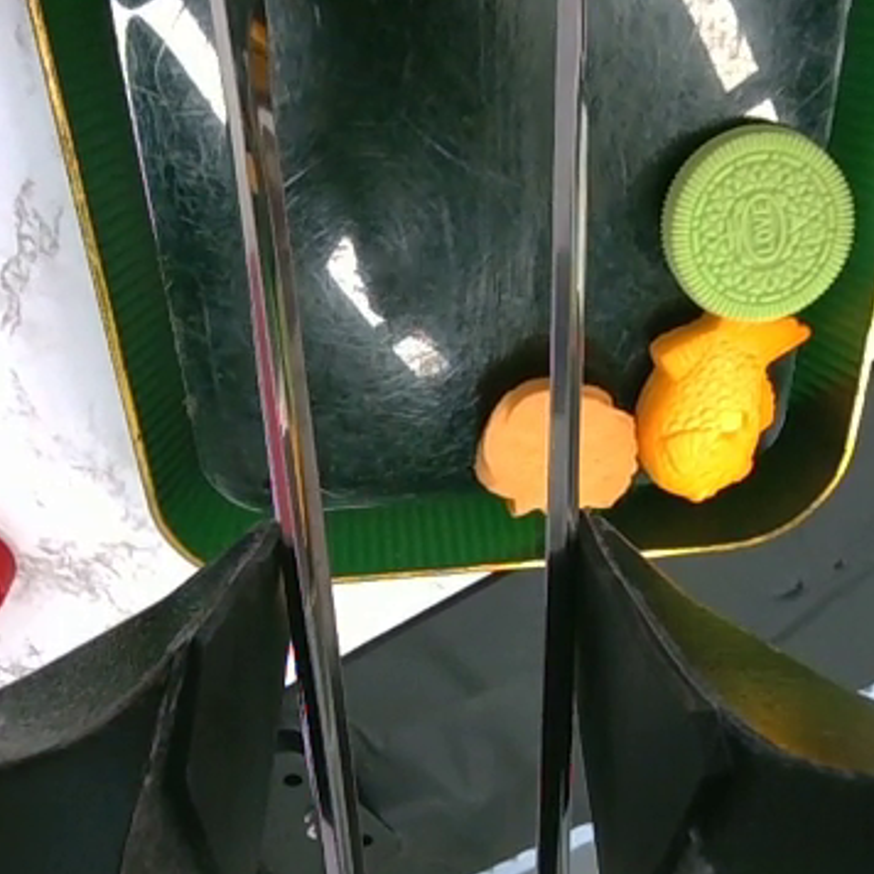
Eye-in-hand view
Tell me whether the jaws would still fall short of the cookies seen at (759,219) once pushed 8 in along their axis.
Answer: no
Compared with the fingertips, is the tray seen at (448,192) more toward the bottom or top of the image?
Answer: top
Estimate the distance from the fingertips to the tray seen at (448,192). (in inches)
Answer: 4.2 in
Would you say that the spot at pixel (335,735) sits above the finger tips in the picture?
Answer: no
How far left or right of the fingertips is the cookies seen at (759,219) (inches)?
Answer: right 3.0 in
